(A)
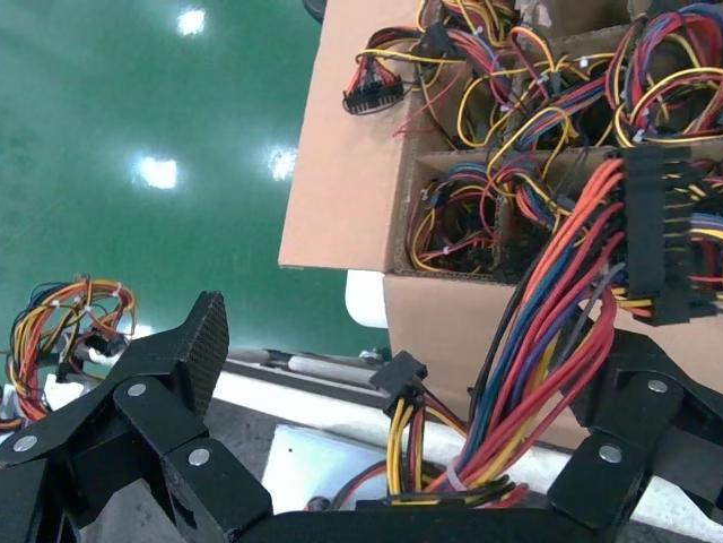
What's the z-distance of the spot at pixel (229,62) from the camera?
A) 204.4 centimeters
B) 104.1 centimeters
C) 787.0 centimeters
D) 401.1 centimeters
A
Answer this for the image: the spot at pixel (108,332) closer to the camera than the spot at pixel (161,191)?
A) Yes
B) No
A
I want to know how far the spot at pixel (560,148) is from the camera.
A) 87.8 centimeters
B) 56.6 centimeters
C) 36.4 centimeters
C
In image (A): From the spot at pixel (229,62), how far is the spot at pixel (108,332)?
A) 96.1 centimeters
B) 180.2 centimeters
B
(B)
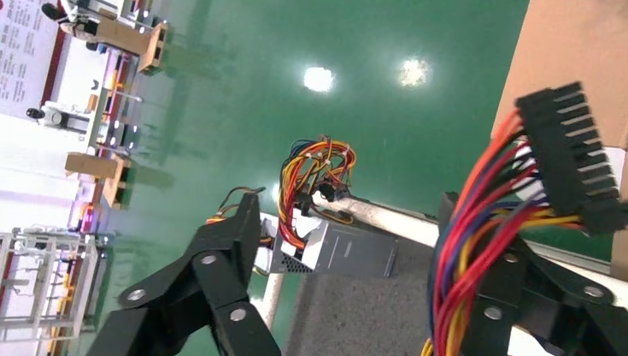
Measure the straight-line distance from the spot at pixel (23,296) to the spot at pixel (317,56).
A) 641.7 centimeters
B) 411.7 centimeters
A
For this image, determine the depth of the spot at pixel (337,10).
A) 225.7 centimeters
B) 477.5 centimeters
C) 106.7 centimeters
A
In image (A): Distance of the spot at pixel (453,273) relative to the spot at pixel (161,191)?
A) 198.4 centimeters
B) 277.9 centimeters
A
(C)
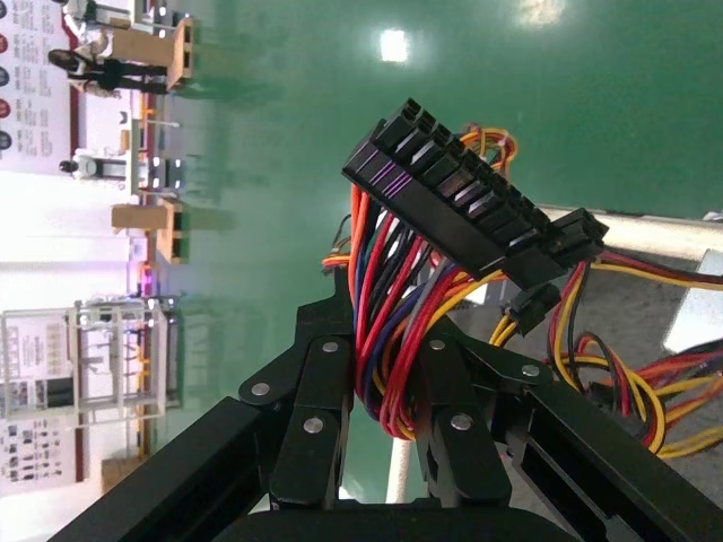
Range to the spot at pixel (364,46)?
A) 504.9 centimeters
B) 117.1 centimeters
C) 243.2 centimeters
C
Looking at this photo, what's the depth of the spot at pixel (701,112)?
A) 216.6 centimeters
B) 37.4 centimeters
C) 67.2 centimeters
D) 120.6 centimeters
D
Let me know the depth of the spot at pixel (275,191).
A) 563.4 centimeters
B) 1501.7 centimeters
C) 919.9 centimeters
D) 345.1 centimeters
D
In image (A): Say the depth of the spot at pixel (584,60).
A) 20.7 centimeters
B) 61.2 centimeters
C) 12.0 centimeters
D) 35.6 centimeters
D
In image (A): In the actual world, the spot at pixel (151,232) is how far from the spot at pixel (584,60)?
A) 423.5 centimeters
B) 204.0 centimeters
B
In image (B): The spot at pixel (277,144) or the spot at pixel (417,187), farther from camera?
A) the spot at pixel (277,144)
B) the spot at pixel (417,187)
A
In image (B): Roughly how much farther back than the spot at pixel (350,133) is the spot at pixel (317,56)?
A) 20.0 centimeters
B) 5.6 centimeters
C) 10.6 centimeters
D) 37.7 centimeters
D
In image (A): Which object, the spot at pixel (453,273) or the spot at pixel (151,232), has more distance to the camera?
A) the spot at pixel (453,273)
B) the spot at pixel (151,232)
B
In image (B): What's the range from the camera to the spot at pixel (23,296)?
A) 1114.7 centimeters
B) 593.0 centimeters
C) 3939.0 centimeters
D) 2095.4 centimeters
B
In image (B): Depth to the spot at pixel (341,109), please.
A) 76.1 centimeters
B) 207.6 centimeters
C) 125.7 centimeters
B
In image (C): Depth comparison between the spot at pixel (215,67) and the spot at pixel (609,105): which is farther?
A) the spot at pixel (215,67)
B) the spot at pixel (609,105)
A
